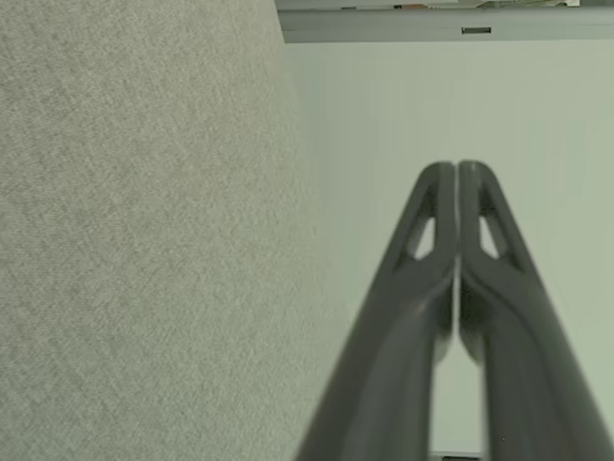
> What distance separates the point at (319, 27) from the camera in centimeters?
70.5cm
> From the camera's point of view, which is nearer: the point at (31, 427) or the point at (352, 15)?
the point at (31, 427)
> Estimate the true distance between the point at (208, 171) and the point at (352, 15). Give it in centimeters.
44.7cm
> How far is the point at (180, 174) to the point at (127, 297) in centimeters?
6.0cm
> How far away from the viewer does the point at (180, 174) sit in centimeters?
28.4cm
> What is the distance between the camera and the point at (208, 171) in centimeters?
30.8cm
